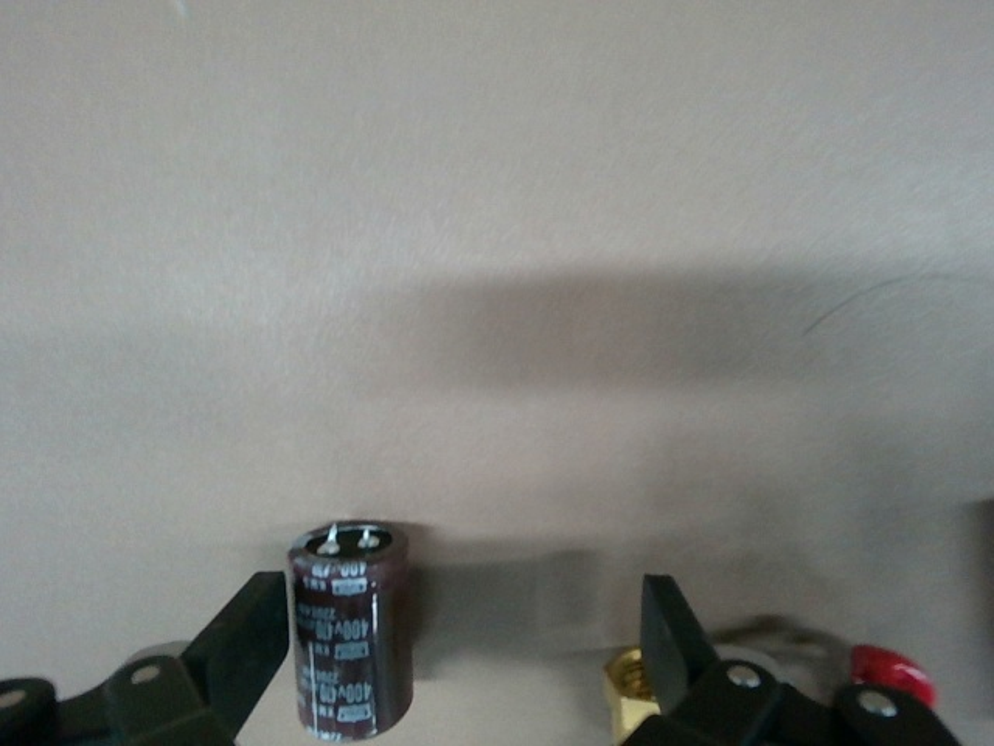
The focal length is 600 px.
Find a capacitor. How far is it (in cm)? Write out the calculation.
Location: (350, 650)
Edges: (292, 633), (405, 628)
Span in the image = √((405 - 292)² + (633 - 628)²) = 113 px
Physical span ≈ 2.7 cm
Distance = focal length × physical span / span in the image = 600 × 2.7 / 113 = 14.3 cm
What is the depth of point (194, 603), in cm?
17.6
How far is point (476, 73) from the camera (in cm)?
15.1
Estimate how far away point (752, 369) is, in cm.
15.5
